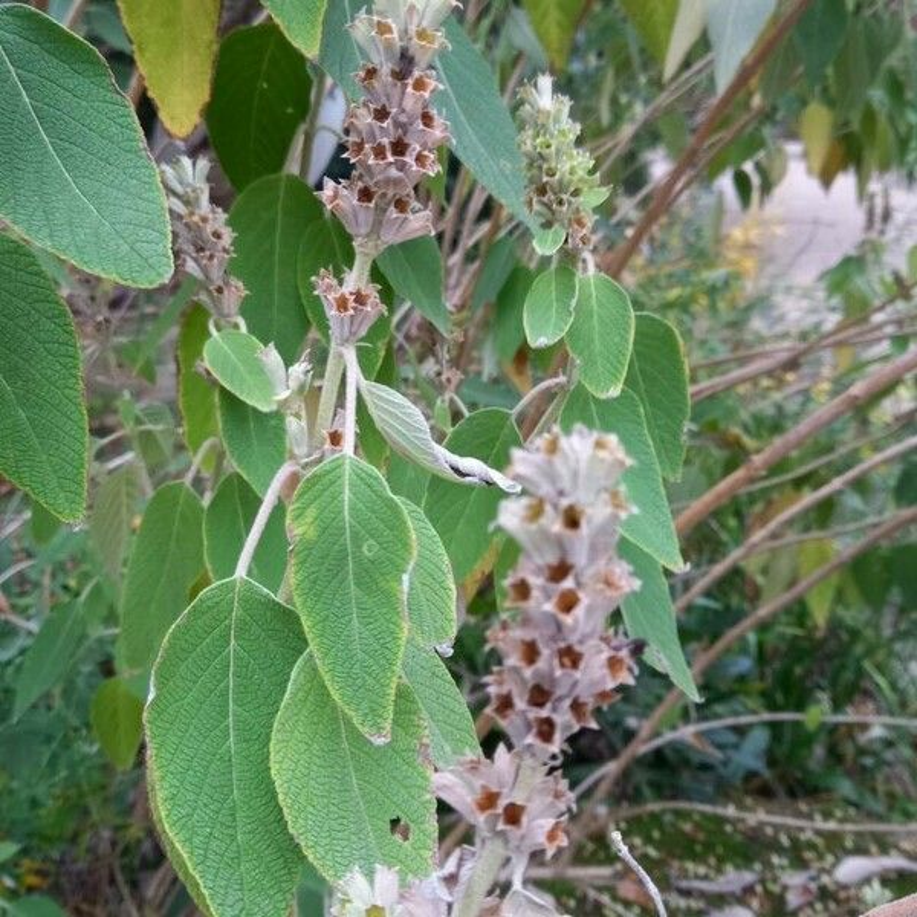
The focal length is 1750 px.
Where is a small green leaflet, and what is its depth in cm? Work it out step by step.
Pixel: (352, 584)
Edges: (340, 456), (370, 737)
Size in pixels = √((370 − 340)² + (737 − 456)²) = 283 px
Actual size ≈ 7.1 cm
Distance from the camera = focal length × actual size ÷ size in pixels = 1750 × 7.1 ÷ 283 = 43.9 cm
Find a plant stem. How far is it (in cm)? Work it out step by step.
Pixel: (263, 517)
Edges: (237, 578), (288, 462)
Size in pixels = √((288 − 237)² + (578 − 462)²) = 127 px
Actual size ≈ 3.4 cm
Distance from the camera = focal length × actual size ÷ size in pixels = 1750 × 3.4 ÷ 127 = 46.9 cm
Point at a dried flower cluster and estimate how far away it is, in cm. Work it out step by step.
Pixel: (564, 592)
Edges: (546, 757), (580, 427)
Size in pixels = √((580 − 546)² + (757 − 427)²) = 332 px
Actual size ≈ 5.7 cm
Distance from the camera = focal length × actual size ÷ size in pixels = 1750 × 5.7 ÷ 332 = 30.0 cm
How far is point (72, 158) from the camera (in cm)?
46.0
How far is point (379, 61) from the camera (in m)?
0.478
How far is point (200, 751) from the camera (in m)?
0.436
